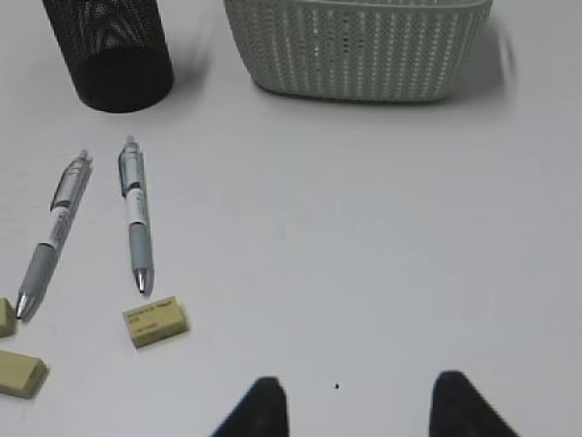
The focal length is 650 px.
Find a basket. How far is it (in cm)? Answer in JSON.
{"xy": [329, 49], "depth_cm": 47.1}
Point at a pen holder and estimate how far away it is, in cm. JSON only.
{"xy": [111, 40], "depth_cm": 45.7}
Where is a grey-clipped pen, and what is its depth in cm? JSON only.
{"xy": [77, 174], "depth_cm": 45.0}
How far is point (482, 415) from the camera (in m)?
0.101
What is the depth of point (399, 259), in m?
0.425
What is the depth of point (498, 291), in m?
0.414
